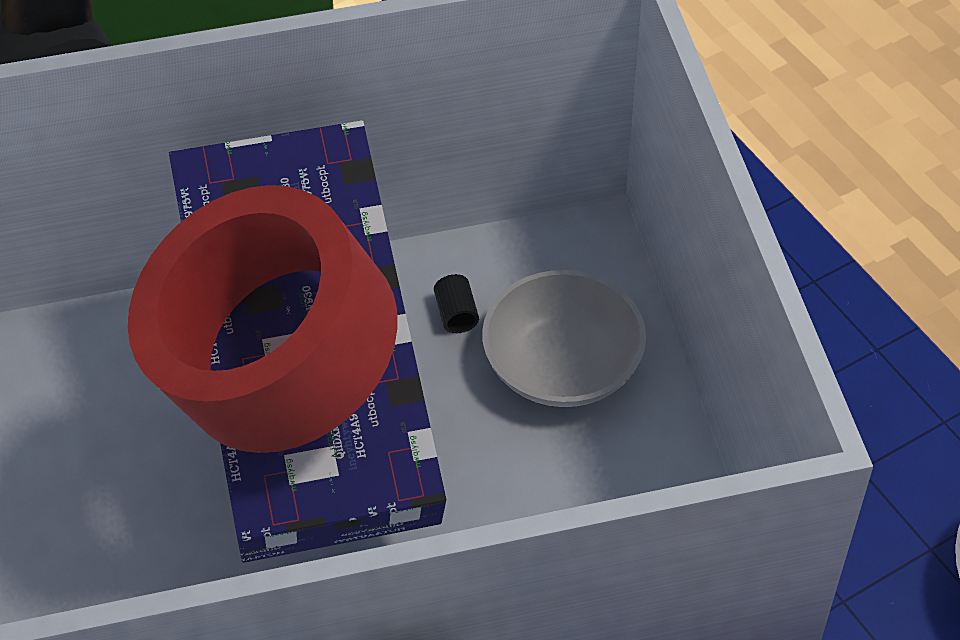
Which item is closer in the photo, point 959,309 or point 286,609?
point 286,609

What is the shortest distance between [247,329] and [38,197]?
0.15 m

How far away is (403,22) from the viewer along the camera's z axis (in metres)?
0.87

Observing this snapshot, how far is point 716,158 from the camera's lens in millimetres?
816

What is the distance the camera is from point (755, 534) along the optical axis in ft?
2.40

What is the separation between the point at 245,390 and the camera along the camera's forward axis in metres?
0.73

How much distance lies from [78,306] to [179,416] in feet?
0.31

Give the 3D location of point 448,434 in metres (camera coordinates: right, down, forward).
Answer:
(-0.016, 0.058, 0.921)

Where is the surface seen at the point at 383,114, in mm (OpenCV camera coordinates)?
(-48, -103, 918)

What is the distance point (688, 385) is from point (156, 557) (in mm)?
280

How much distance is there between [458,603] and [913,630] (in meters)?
0.25

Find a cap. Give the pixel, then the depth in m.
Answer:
(456, 303), 0.947 m

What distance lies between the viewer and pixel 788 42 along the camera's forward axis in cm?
214.3

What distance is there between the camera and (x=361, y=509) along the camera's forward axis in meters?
0.80

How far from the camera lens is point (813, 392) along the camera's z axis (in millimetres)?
739

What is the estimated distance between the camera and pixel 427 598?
2.340ft

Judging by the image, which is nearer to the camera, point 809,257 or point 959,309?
point 809,257

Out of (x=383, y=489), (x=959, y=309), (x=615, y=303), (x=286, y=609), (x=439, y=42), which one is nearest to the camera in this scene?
(x=286, y=609)
